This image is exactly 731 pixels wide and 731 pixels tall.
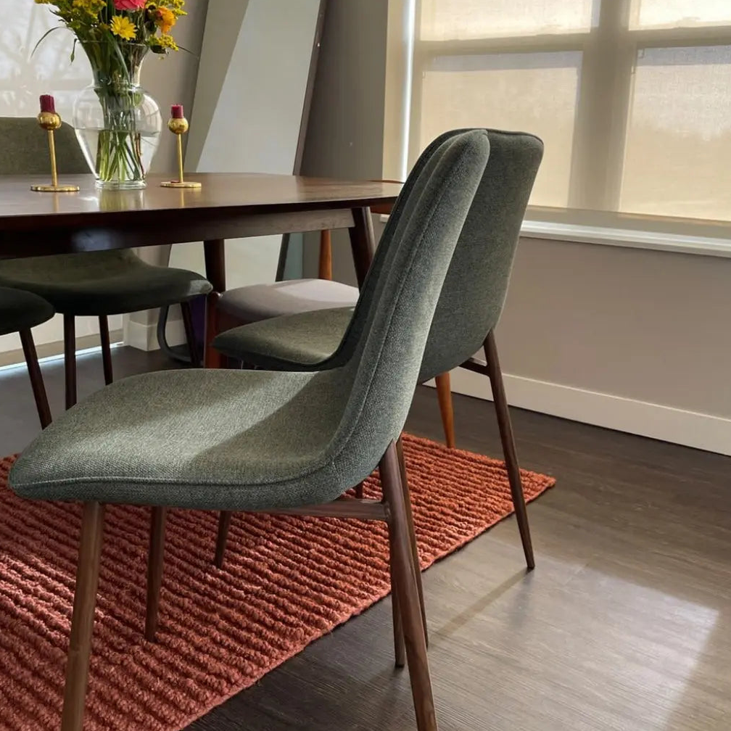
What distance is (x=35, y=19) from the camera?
294cm

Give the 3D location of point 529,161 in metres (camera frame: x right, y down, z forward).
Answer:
(0.26, -0.33, 1.34)

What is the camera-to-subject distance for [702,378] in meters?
2.43

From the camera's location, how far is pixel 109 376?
2387 mm

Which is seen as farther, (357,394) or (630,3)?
(630,3)

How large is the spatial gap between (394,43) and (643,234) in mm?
1117

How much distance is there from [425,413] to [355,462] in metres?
1.81

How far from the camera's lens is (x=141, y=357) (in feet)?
10.9

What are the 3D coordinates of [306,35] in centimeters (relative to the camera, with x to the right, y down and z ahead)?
(-22, -121, 305)

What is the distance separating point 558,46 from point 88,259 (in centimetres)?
158

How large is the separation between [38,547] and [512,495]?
39.7 inches

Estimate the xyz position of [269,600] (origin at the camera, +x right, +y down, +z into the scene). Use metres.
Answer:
(-0.18, 0.45, 1.58)

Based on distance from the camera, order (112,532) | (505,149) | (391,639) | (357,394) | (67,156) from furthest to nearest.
1. (67,156)
2. (112,532)
3. (391,639)
4. (505,149)
5. (357,394)

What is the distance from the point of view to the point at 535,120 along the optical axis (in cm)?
267

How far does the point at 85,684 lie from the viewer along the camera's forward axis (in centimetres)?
94

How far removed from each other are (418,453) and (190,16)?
6.94ft

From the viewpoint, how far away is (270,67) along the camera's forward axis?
3145 mm

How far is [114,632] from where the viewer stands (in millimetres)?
1459

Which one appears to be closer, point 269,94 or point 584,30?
point 584,30

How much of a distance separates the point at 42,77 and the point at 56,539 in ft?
6.32

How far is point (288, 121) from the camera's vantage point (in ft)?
10.2

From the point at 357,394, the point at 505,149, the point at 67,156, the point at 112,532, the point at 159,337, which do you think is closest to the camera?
the point at 357,394

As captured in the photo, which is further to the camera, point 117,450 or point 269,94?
point 269,94
